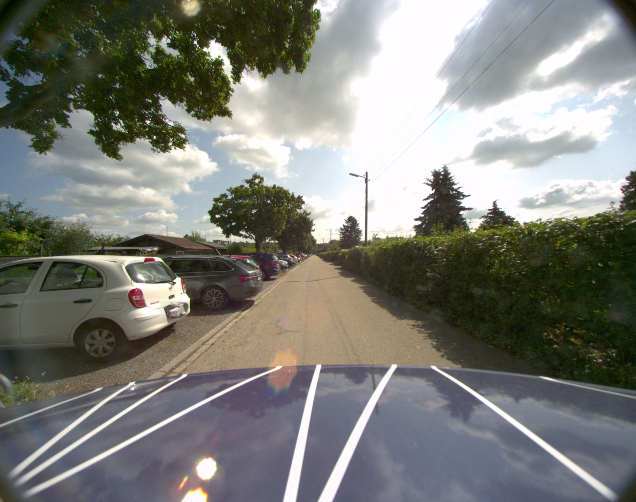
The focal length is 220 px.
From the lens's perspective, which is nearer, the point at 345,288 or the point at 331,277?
the point at 345,288

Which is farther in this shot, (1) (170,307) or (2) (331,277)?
(2) (331,277)

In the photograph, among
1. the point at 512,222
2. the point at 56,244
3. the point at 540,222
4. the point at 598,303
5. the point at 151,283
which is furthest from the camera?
the point at 512,222

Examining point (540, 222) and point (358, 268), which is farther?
point (540, 222)

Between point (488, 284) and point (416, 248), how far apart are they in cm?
253

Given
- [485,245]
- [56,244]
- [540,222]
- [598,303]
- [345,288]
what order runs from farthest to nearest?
1. [540,222]
2. [56,244]
3. [345,288]
4. [485,245]
5. [598,303]

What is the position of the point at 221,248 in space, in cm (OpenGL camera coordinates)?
(-1147, 61, -2619)

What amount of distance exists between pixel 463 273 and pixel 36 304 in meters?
6.88

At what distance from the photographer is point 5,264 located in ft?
22.6

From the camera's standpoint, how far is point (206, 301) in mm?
5892

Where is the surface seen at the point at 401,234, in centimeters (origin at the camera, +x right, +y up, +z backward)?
(458, 106, -1242)

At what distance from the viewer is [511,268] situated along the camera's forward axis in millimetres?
3467

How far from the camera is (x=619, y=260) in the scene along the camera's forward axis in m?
2.22

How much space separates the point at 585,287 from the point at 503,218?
39.8m

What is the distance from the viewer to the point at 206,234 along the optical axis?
58.6 meters

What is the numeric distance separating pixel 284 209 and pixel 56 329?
1434 cm

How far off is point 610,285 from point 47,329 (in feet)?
22.2

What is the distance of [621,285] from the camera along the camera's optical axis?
218cm

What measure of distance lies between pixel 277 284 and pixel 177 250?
1159 centimetres

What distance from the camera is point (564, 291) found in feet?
8.57

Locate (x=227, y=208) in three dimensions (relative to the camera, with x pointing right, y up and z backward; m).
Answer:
(-5.61, 2.72, -13.60)

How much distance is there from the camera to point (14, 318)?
301 centimetres

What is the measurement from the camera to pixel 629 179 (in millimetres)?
28300
